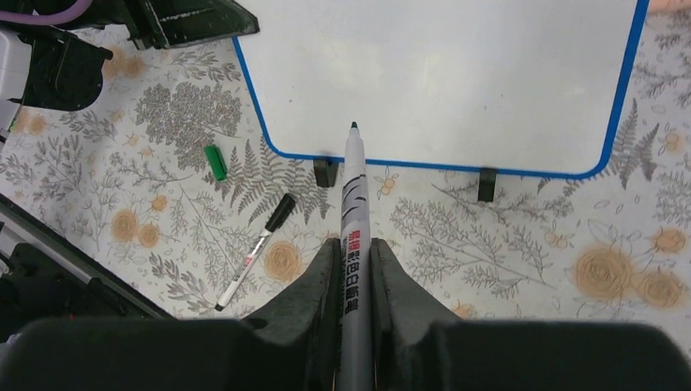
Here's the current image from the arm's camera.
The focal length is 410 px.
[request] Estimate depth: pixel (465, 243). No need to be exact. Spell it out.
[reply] thirty-six centimetres
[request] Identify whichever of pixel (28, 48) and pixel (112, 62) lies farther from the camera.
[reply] pixel (112, 62)
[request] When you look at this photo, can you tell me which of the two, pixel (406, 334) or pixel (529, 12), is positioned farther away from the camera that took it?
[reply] pixel (529, 12)
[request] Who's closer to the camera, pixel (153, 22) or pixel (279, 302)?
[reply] pixel (279, 302)
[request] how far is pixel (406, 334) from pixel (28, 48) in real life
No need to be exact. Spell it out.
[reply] forty centimetres
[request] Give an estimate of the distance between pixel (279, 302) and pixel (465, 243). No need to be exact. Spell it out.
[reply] thirty centimetres
